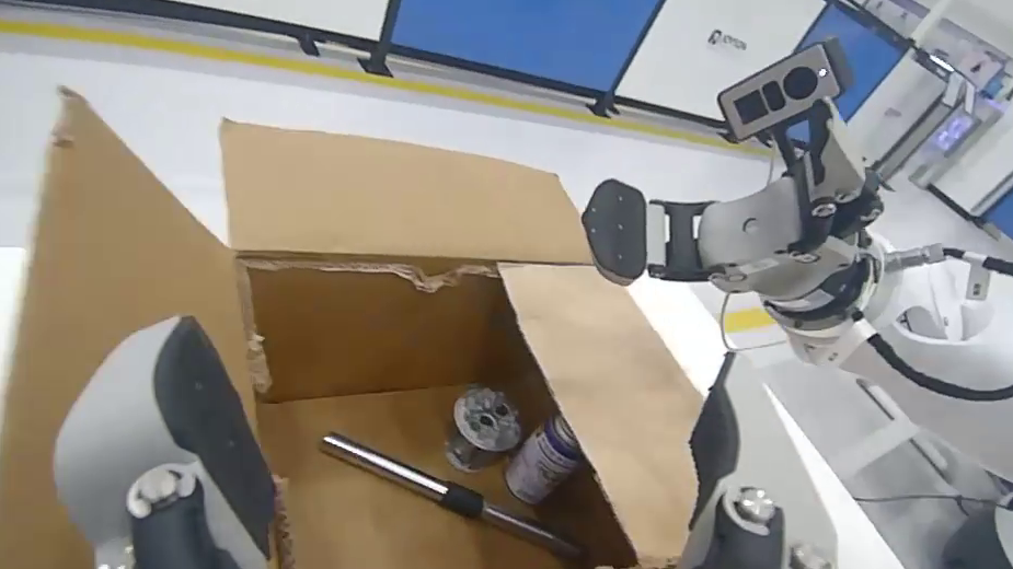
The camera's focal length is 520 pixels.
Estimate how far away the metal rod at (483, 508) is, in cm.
41.9
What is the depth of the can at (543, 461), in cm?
39.5
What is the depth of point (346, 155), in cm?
39.4
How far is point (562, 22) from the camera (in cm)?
261.0
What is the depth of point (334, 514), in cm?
38.3
